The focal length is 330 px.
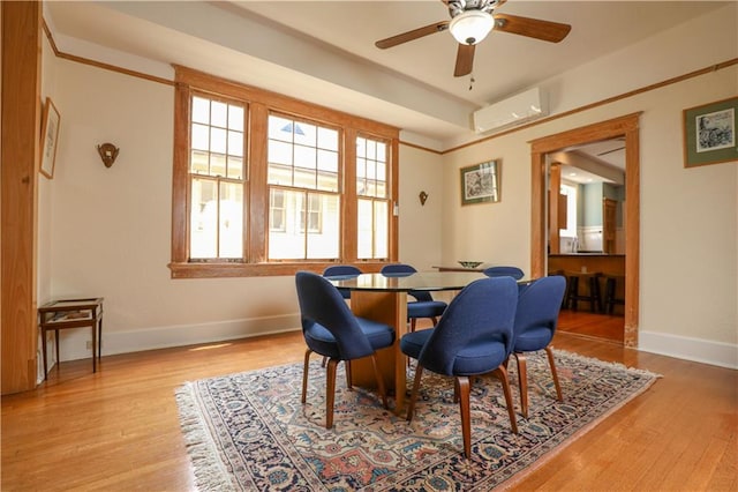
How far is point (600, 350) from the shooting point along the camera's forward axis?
131 inches

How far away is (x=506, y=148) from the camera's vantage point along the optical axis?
475cm

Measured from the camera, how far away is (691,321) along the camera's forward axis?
10.2 ft

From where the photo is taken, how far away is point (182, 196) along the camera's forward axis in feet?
11.3

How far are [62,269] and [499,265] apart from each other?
5013mm

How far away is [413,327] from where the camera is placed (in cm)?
323

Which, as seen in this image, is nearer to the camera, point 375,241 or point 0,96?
point 0,96

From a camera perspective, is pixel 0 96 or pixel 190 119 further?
pixel 190 119

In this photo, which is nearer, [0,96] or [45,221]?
[0,96]

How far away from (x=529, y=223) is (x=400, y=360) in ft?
10.9

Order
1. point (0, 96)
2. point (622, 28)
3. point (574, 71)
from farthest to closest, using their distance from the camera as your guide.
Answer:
point (574, 71) > point (622, 28) > point (0, 96)

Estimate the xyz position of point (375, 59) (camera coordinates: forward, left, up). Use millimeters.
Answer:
(3844, -74, 2163)

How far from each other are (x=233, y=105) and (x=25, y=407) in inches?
126

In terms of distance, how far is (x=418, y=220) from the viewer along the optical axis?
5477 millimetres

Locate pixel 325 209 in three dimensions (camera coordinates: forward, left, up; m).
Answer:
(4.50, 0.59, 0.49)

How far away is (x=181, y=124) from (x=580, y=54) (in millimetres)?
4411

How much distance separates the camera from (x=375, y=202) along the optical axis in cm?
505

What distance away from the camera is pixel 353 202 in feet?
15.4

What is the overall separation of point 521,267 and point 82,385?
476cm

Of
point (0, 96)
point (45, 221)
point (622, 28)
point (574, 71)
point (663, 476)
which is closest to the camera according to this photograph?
point (663, 476)

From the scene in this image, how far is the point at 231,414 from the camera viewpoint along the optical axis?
1974mm

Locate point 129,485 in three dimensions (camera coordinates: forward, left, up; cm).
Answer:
(137, 99, -99)

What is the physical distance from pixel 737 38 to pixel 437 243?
154 inches
